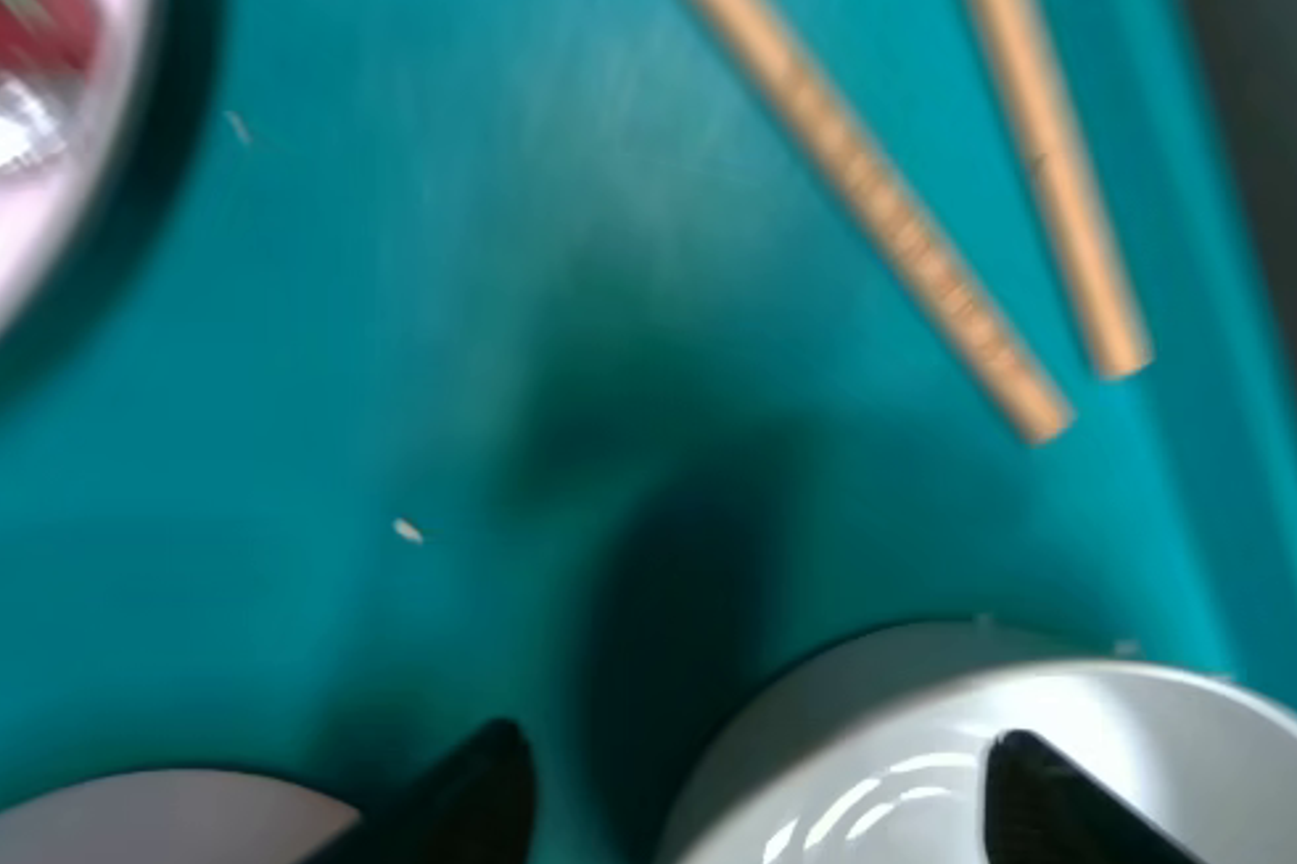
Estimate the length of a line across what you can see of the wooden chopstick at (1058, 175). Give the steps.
True size: about 1.0 cm
Edge pixels: (1032, 184), (1092, 164)
Size in the image = sqrt((1092 - 1032)^2 + (184 - 164)^2) = 63 px
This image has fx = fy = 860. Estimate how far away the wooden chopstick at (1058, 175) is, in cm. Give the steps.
Depth = focal length * true size / size in the image = 860 * 1.0 / 63 = 13.7 cm
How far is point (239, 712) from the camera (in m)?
0.144
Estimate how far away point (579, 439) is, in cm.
14.3
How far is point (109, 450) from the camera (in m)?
0.135
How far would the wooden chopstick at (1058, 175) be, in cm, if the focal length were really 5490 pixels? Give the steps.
Depth = focal length * true size / size in the image = 5490 * 1.0 / 63 = 87.1 cm
